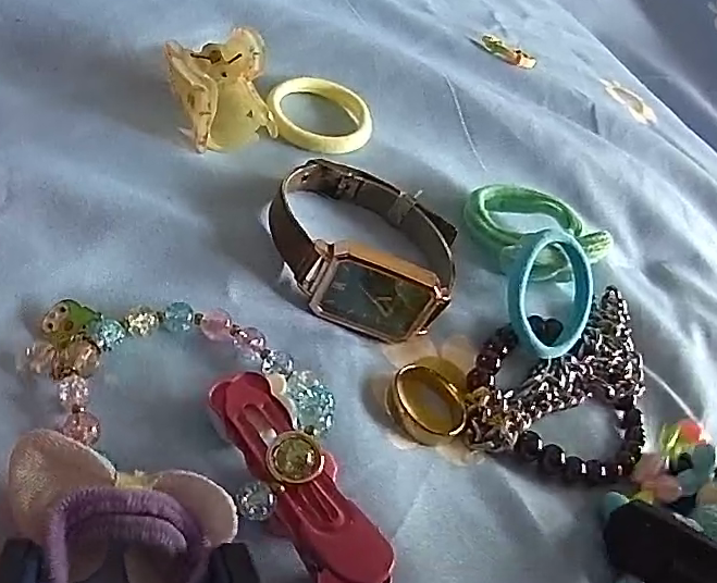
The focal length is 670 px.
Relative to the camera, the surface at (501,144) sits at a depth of 27.1 cm.
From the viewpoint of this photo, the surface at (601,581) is 15.6 cm away.
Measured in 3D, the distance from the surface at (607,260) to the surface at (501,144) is 6.2 cm.
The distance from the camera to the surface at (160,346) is 15.5 cm.
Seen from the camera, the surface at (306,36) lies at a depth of 25.8 cm.
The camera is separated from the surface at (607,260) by 26.3 cm.
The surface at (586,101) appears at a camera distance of 34.4 cm.
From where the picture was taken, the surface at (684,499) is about 18.2 cm away.
